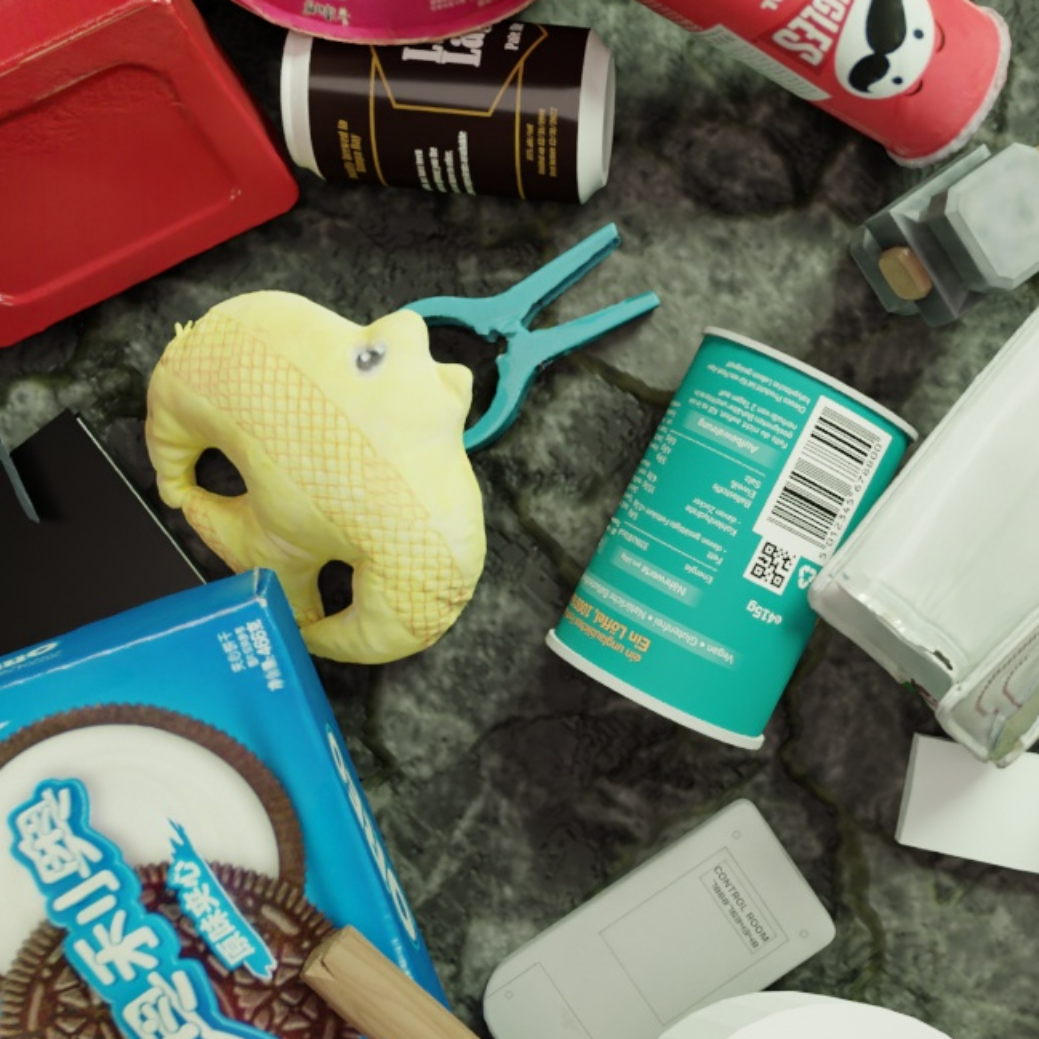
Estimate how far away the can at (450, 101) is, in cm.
61.6
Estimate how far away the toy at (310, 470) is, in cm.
61.4
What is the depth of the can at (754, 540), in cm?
60.8
